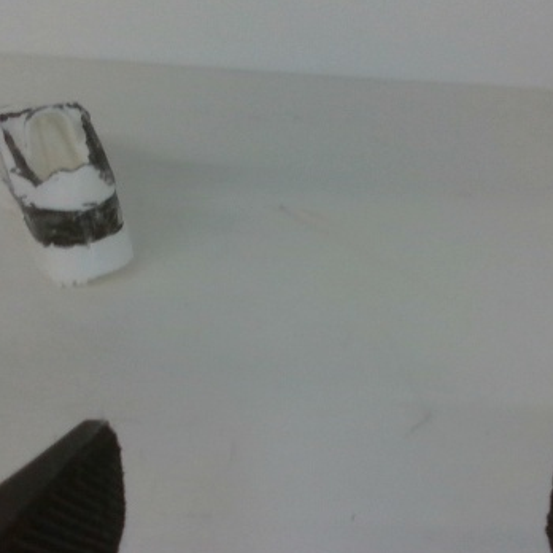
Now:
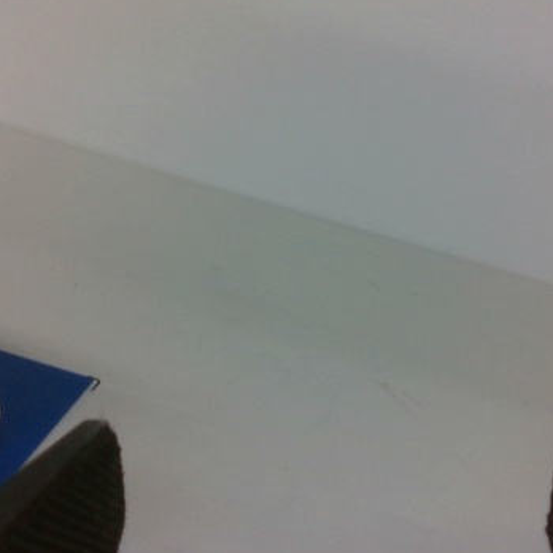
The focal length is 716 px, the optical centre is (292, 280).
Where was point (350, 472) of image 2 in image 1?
[244, 299]
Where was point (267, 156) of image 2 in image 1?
[99, 15]
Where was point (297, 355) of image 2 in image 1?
[170, 204]
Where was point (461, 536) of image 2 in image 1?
[369, 330]
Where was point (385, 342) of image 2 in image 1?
[263, 174]
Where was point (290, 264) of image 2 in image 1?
[148, 123]
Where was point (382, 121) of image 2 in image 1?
out of view
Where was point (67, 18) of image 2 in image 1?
out of view
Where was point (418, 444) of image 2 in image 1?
[312, 258]
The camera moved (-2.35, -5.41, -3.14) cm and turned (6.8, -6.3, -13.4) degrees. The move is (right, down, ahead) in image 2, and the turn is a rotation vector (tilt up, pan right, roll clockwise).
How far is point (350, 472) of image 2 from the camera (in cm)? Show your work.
Same point in image 1: (244, 299)
Lens distortion: small
Without the rotation = (244, 299) rotated by (-6.8, 6.3, 13.4) degrees = (309, 381)
Disparity in y = 381 - 472 = -91 px
Pixels from centre = 381 - 280 = 101 px
Depth = (focal length × move down - pixels from centre × move ahead) / disparity = (716 × (-5.41) - 101 × (-3.14)) / (-91) = (-3873.56 - (-317.14)) / (-91) = -3556.42 / (-91) = 39.1 cm
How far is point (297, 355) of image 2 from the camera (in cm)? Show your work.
Same point in image 1: (170, 204)
Lens distortion: small
Without the rotation = (170, 204) rotated by (-6.8, 6.3, 13.4) degrees = (260, 272)
Disparity in y = 272 - 355 = -83 px
Pixels from centre = 272 - 280 = -8 px
Depth = (focal length × move down - pixels from centre × move ahead) / disparity = (716 × (-5.41) - (-8) × (-3.14)) / (-83) = (-3873.56 - 25.12) / (-83) = -3898.68 / (-83) = 47.0 cm
